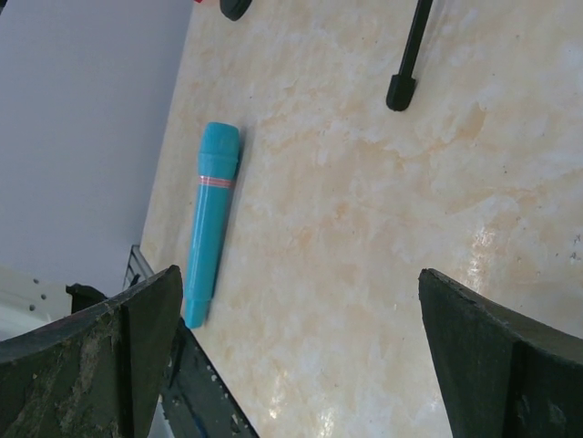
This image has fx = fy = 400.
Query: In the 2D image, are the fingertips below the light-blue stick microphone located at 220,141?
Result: Yes.
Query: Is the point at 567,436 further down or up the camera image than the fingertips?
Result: In the camera image, the point at 567,436 appears further down.
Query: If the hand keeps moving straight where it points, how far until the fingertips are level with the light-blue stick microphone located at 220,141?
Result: Around 0.265 m forward.
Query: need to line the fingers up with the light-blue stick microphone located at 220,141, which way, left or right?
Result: Looks like left.
